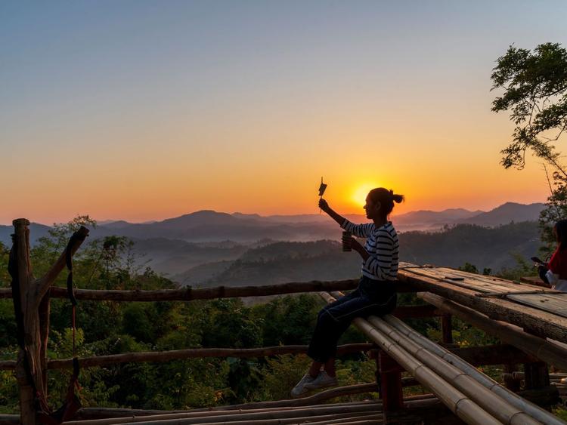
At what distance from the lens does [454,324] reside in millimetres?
16891

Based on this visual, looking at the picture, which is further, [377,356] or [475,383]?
[377,356]

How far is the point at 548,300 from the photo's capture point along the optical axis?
246 centimetres

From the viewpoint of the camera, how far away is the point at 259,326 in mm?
20469

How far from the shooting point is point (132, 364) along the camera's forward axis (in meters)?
13.5

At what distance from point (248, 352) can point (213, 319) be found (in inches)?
556

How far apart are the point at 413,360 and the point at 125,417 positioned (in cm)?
253

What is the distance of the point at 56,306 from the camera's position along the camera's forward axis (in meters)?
15.4

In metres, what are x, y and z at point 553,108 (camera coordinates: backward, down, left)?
(-13.62, -3.36, -8.68)

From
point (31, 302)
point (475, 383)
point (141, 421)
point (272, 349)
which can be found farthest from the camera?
point (272, 349)

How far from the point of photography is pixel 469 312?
3.46m

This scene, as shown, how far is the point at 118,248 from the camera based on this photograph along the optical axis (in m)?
19.2

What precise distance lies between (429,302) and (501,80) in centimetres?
1339

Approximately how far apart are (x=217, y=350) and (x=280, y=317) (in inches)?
799

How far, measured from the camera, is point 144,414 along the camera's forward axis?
12.7 feet

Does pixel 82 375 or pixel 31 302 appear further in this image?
pixel 82 375

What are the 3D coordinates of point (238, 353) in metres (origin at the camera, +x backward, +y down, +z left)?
(-4.14, 1.38, 0.44)

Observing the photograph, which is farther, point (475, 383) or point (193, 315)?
point (193, 315)

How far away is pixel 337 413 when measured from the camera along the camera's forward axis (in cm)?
371

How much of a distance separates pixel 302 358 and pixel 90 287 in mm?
9268

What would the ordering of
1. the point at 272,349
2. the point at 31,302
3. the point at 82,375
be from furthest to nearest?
the point at 82,375 > the point at 272,349 > the point at 31,302

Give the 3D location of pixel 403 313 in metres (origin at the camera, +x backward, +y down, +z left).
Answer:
(-4.11, 0.98, -1.16)

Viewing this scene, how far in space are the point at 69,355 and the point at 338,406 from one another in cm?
757
